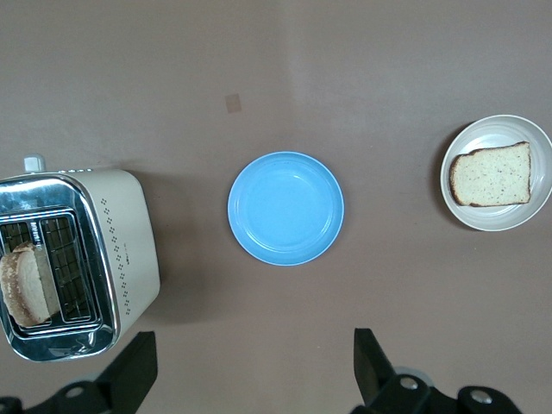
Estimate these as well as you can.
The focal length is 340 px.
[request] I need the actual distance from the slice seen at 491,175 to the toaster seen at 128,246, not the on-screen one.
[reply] 23.8 in
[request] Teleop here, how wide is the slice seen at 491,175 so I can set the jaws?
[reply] 5.5 in
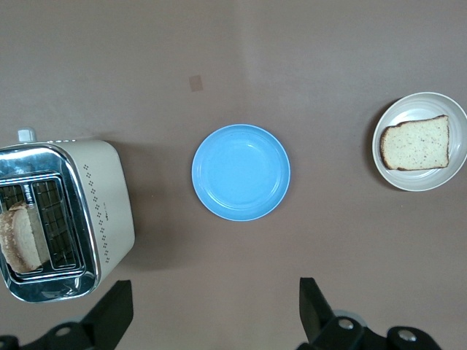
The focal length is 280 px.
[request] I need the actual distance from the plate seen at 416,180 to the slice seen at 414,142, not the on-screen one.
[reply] 3.2 in
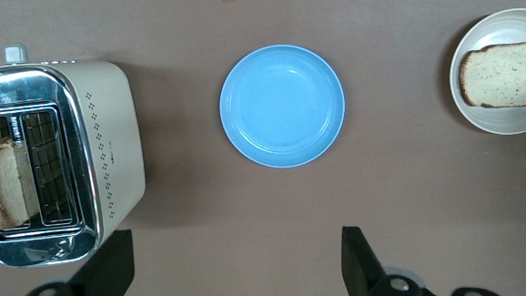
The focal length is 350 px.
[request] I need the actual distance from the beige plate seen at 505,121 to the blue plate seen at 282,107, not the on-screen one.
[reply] 14.4 in
